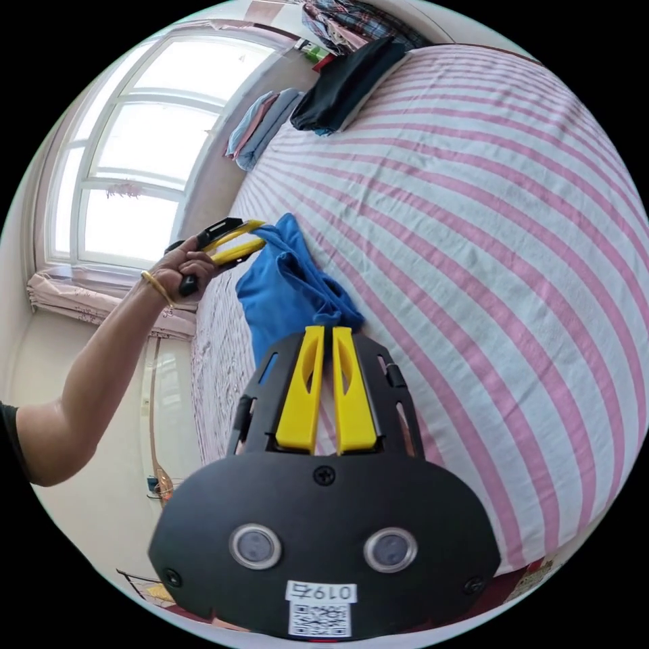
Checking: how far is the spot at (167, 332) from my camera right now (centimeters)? 201.9 cm
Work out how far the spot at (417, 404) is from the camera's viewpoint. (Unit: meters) 0.177 m
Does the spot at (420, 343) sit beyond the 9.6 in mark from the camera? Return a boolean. false
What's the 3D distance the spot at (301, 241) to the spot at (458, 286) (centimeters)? 30.3 cm
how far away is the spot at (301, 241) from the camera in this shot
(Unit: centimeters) 35.8 cm
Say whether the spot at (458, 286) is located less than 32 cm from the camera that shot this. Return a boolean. true
